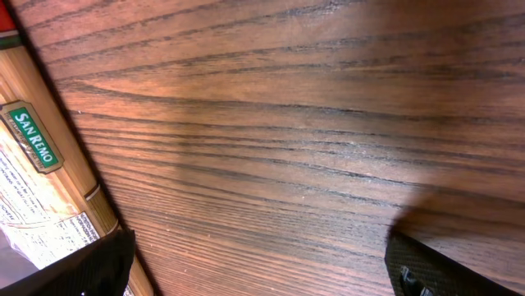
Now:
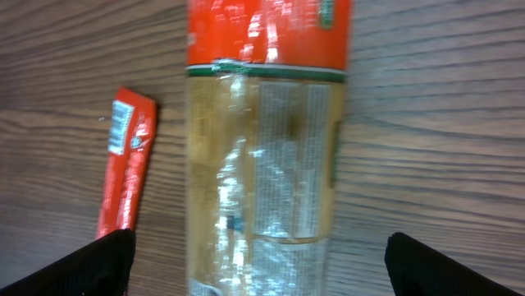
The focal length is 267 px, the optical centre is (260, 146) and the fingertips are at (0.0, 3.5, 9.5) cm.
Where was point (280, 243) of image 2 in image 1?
[19, 228]
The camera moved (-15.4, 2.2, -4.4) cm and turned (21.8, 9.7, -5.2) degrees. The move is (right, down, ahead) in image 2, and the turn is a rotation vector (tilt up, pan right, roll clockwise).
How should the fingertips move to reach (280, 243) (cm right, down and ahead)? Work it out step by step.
Same point in image 1: (19, 228)
Lens distortion: small
Corrected for the turn = (19, 228) rotated by (-21.8, -9.7, 5.2) degrees = (-175, 361)
Parallax in x = -175 - 280 = -455 px
Pixels from centre = -175 - 260 = -435 px
Depth = (focal length * move right - pixels from centre * move ahead) / parallax = (267 * (-15.4) - (-435) * (-4.4)) / (-455) = (-4111.8 - 1914) / (-455) = -6025.8 / (-455) = 13.2 cm
Right of the camera = (x - centre x) * depth / focal length = (280 - 260) * 13.2 / 267 = 1.0 cm
Down from the camera = (y - centre y) * depth / focal length = (243 - 146) * 13.2 / 267 = 4.8 cm
From the fingertips = (right, down, depth) - fingertips = (1.0, 4.8, 13.2) - (0.0, 3.5, 9.5) = (1.0, 1.3, 3.7) cm
Between the fingers? no
